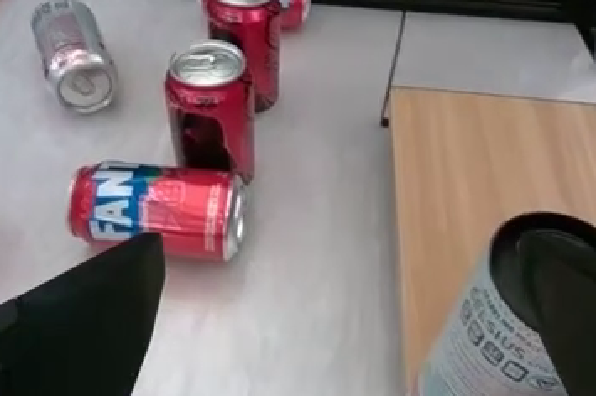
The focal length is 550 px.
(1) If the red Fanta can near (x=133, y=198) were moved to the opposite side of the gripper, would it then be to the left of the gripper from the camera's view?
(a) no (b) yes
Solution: (a)
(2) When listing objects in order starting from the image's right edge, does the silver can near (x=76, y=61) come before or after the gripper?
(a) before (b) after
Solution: (b)
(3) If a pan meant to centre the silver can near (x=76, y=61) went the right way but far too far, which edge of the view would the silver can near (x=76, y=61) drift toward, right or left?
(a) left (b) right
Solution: (b)
